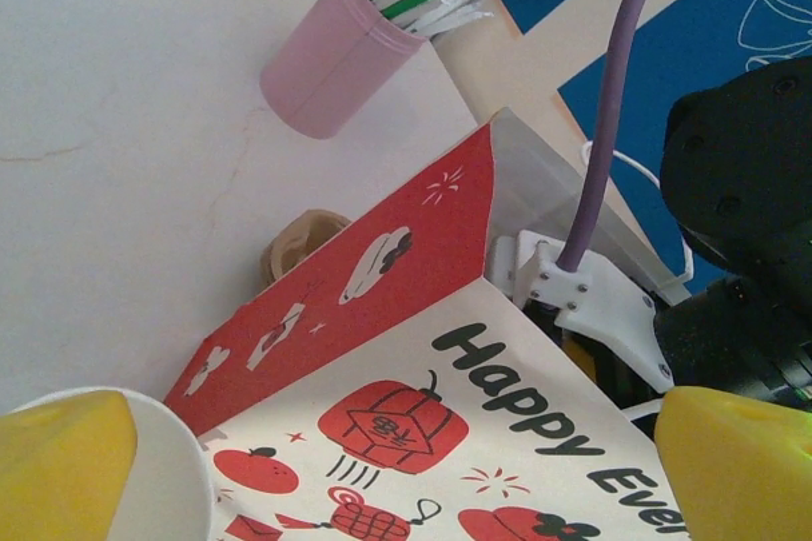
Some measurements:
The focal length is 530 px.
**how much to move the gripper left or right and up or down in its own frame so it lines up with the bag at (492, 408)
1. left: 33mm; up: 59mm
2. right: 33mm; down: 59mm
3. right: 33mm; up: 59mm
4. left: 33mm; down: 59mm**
2

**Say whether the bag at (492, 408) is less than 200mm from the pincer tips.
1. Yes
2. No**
1

